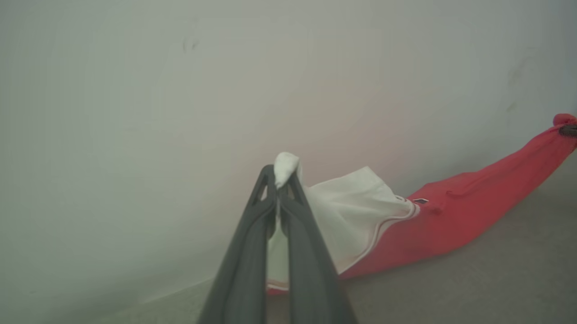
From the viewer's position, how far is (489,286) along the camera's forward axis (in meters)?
0.199

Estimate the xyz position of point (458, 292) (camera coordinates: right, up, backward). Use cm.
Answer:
(16.1, -13.2, -19.9)

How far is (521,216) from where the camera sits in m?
0.272

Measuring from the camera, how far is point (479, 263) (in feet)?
0.730

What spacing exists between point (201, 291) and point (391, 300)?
0.206 m

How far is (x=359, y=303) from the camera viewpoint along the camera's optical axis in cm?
20.7

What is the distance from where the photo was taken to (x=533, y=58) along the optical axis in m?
0.433

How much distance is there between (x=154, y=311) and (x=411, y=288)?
270mm

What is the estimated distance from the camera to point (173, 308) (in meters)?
0.234

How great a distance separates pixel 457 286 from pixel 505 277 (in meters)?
0.051

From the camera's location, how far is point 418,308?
192 mm

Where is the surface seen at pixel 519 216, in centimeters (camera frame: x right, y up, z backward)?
(30.3, -8.3, -27.2)

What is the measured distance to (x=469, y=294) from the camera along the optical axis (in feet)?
0.640

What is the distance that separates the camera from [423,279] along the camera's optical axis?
0.715 feet

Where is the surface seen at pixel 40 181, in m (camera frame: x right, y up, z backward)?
(-0.288, -0.033, -0.243)
